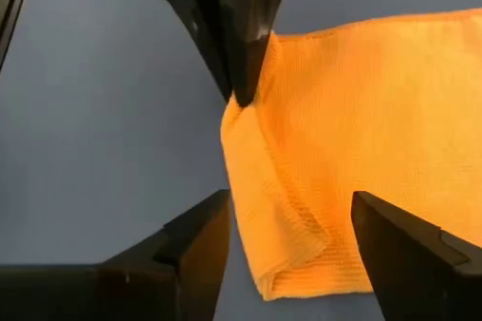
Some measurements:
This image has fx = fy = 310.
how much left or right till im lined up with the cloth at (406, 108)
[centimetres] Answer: 6.6 right
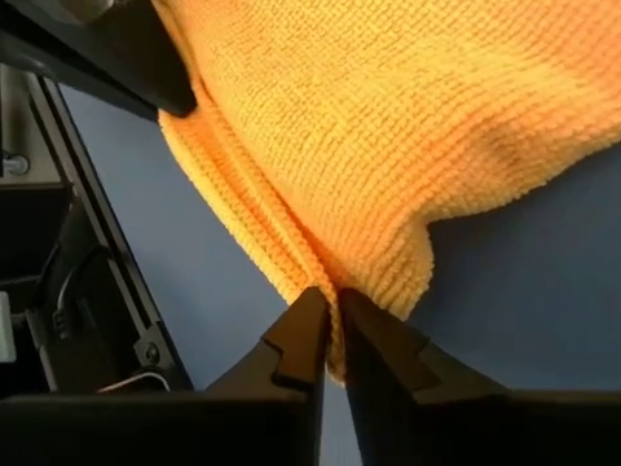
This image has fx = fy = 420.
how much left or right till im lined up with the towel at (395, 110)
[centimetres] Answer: 1.1 right
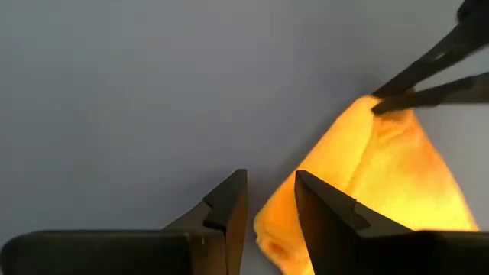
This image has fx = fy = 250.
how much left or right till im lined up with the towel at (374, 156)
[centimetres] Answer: 6.9 right
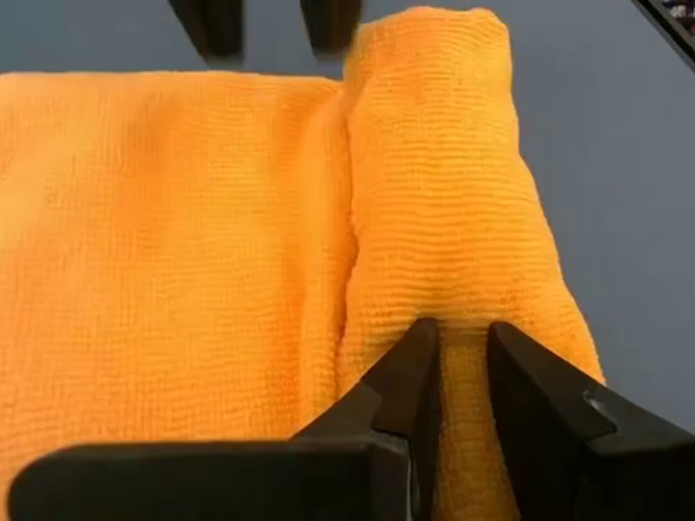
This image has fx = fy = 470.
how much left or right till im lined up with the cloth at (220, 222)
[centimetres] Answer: 6.6 left
